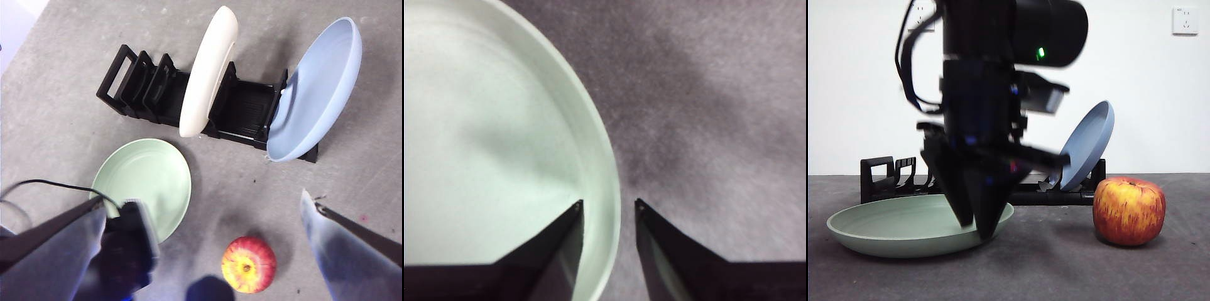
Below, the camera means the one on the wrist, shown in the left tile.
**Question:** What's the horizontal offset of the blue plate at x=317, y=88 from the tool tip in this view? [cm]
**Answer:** right by 15.8 centimeters

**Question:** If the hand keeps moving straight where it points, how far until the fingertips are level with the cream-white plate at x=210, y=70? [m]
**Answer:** 0.239 meters

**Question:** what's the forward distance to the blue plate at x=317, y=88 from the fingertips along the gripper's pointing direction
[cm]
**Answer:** 29.0 centimeters

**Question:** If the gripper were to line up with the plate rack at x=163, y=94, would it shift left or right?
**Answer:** left

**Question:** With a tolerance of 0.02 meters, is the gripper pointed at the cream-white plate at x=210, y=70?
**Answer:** no

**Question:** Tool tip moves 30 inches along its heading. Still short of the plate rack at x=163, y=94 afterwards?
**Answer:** no

